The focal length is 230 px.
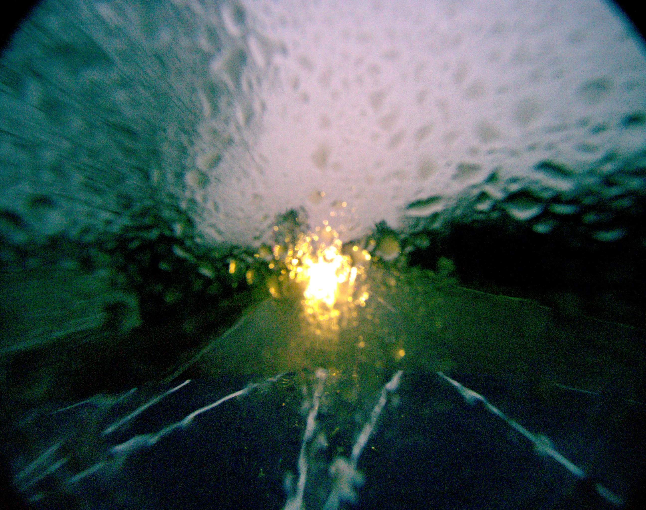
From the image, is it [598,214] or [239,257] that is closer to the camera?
[598,214]

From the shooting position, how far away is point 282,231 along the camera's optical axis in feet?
125

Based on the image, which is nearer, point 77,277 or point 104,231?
point 104,231

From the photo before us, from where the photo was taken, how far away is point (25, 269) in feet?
199

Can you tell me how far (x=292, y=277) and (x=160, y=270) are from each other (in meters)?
11.2

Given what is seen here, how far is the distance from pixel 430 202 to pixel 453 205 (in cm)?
301

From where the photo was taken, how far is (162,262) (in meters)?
7.18

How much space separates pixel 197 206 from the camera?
9850 mm

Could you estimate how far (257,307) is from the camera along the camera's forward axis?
25.4ft

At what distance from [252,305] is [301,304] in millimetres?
1921

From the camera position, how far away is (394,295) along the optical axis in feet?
29.7

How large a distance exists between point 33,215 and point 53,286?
39.7 metres

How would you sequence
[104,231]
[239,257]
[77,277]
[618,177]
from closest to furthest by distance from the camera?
1. [104,231]
2. [618,177]
3. [239,257]
4. [77,277]

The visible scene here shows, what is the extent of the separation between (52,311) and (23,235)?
17.2 m

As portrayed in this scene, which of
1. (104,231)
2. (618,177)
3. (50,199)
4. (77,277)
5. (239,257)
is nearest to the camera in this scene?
(50,199)

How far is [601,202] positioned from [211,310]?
15.2 metres

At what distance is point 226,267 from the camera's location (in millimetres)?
12050

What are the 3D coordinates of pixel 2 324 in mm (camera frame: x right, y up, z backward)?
(-18276, -3808, -12895)

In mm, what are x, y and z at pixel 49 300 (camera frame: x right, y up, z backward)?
(-24760, -3844, -20464)

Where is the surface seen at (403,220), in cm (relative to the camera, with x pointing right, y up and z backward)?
(1444, 677, -4134)

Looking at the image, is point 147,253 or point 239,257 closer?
point 147,253

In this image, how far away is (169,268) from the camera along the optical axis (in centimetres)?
732

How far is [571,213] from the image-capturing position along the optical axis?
9.88 metres
